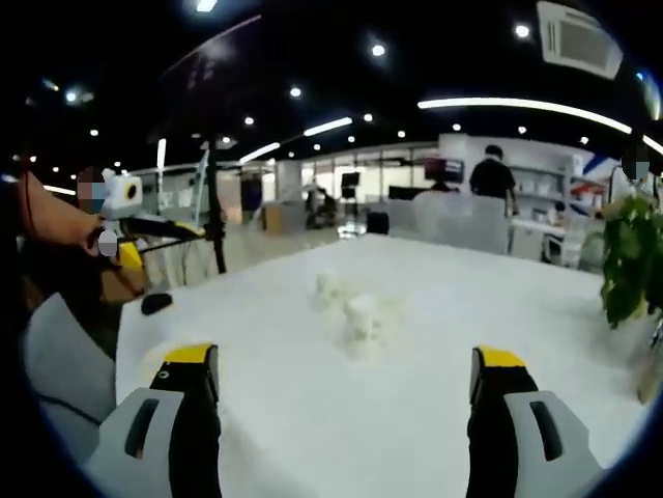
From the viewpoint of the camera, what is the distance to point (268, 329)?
0.370 metres

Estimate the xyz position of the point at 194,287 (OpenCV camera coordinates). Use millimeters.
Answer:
(-428, 103, 524)

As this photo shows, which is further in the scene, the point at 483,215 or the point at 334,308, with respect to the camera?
the point at 483,215

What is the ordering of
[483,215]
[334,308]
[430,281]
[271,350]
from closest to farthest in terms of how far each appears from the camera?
[271,350]
[334,308]
[430,281]
[483,215]

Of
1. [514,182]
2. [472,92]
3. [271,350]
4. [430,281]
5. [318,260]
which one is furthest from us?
[472,92]

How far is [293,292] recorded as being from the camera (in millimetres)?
528

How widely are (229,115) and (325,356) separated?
457.8cm

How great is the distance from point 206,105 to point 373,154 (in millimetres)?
4314

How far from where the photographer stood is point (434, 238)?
103.4 cm

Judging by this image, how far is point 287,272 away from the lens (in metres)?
0.666

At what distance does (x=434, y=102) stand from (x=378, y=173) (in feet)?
9.859

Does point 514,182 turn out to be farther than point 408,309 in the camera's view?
Yes

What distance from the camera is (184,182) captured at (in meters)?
4.807

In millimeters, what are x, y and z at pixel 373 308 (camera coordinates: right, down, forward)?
(43, 77, 293)

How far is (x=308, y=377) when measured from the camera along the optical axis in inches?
10.24

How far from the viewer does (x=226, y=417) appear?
0.574ft

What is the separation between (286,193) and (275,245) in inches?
72.38

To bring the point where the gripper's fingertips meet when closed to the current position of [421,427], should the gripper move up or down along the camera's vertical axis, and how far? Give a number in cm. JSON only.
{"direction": "down", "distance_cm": 13.6}

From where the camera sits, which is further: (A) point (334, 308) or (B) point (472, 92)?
(B) point (472, 92)

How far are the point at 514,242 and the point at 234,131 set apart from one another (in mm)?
5552

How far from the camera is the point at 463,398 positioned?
19.7cm

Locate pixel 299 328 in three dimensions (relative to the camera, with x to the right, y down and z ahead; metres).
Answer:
(-0.077, 0.138, 0.378)

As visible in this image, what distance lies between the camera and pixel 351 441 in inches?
6.42

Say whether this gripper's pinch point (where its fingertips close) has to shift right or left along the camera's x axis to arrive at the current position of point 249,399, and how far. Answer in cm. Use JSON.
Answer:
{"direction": "left", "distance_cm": 12.7}

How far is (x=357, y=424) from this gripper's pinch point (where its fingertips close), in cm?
14.4

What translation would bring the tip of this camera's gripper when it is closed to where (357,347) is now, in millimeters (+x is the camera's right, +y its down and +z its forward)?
(11, 81, 167)

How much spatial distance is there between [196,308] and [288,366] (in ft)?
0.985
